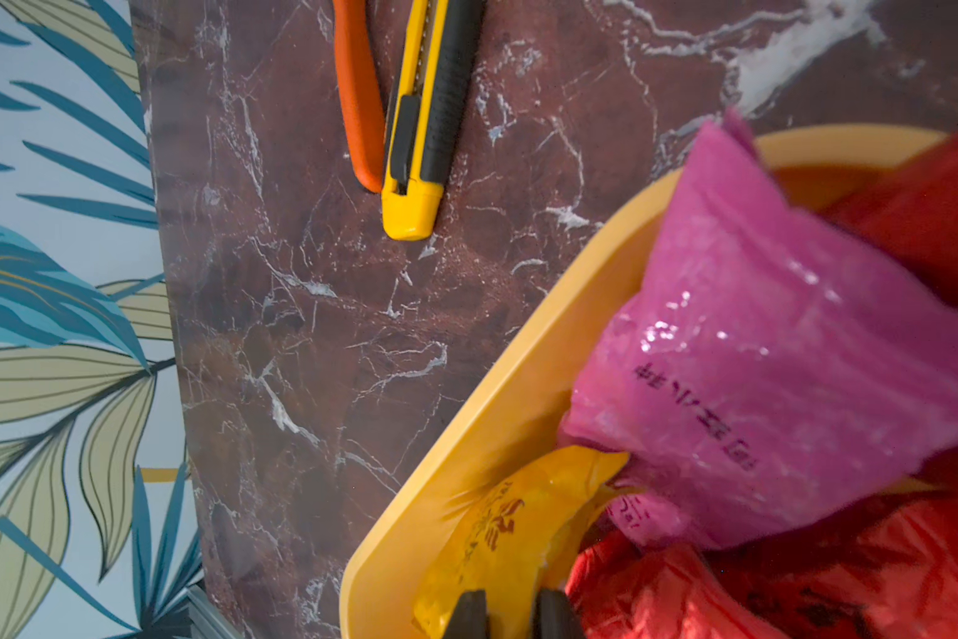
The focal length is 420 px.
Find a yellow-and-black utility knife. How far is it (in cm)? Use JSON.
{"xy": [426, 108], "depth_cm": 18.0}
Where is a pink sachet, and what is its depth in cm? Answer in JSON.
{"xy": [785, 372], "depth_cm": 6.7}
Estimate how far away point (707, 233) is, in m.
0.07
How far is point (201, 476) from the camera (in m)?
0.46
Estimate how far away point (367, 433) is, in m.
0.27
